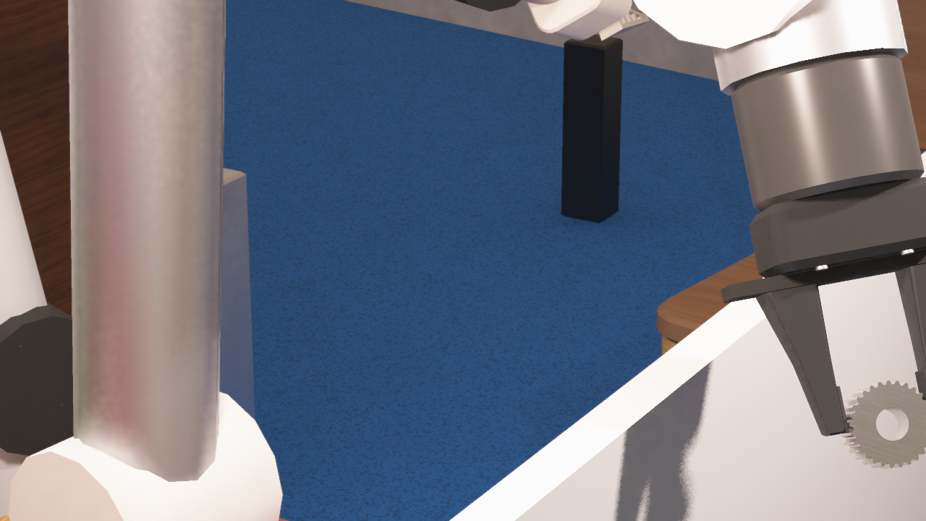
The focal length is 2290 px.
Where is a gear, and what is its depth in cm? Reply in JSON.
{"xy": [866, 428], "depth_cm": 87.6}
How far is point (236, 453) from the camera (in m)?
1.187
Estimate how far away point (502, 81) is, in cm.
467.7
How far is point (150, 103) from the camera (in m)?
1.068
